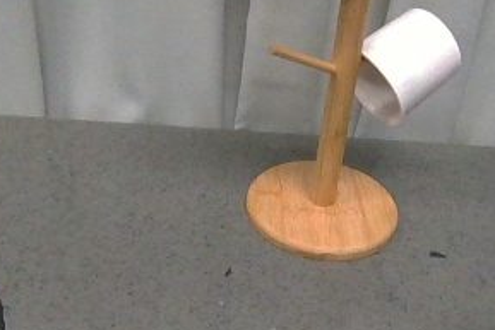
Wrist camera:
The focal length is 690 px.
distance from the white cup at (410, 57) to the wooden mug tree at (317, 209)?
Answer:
14.9 centimeters
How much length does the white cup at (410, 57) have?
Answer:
9.0 centimeters
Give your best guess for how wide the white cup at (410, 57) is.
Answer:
6.3 centimeters
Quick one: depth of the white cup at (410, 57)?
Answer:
51.0 centimeters
